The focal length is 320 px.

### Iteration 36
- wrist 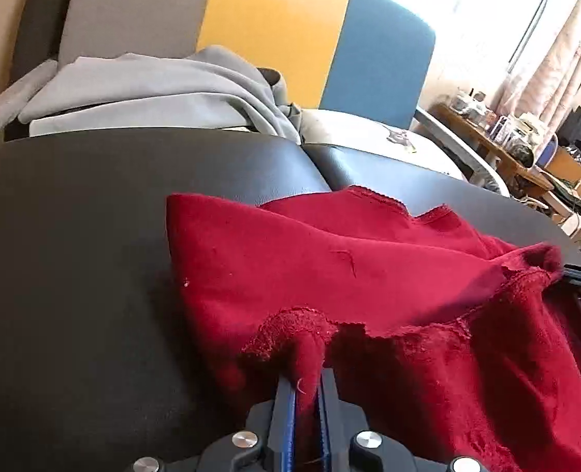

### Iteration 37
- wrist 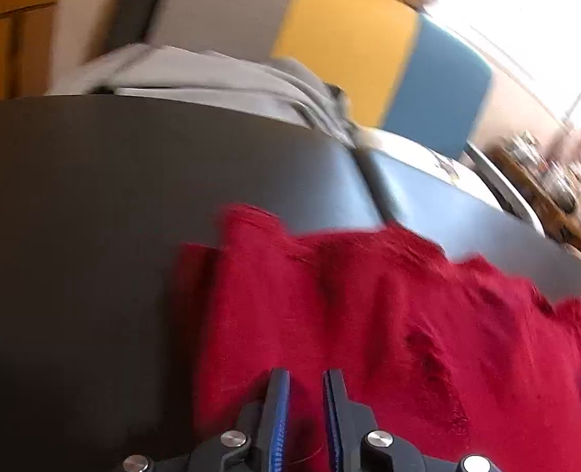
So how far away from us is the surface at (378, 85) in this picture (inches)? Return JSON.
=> {"value_in": 35}
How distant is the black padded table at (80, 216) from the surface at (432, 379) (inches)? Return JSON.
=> {"value_in": 11}
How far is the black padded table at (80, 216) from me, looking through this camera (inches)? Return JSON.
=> {"value_in": 8}
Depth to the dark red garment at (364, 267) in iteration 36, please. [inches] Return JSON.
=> {"value_in": 8}
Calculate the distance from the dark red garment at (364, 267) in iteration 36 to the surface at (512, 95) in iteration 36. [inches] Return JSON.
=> {"value_in": 70}
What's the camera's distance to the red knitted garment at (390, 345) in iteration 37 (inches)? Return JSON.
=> {"value_in": 6}
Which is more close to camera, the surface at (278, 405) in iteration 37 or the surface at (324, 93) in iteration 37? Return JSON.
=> {"value": "surface at (278, 405) in iteration 37"}
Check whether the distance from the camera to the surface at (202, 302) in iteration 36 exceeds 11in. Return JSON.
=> {"value": false}
